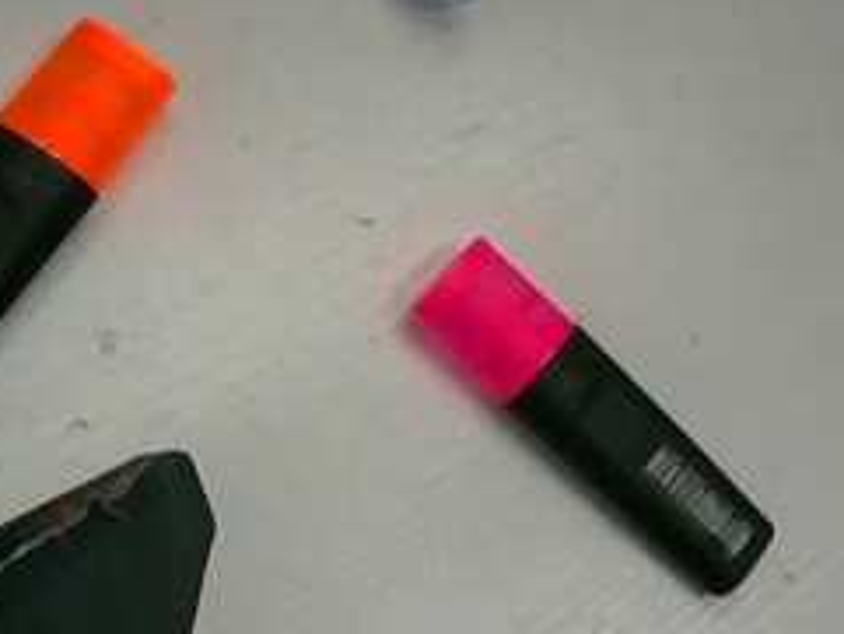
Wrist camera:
Q1. If the picture were rotated 90 degrees to the right, would the pink highlighter located at (481,309) sit above or below the orange highlighter located at (43,159)?
A1. below

Q2. Approaching the orange highlighter located at (43,159) to sweep it apart from the pink highlighter located at (481,309): come at it from the left or right, in camera terms?
A2. right

Q3. Cropping in from just one edge, from which edge, bottom or top, would the pink highlighter located at (481,309) survive longer than the orange highlighter located at (43,159)?
A3. top

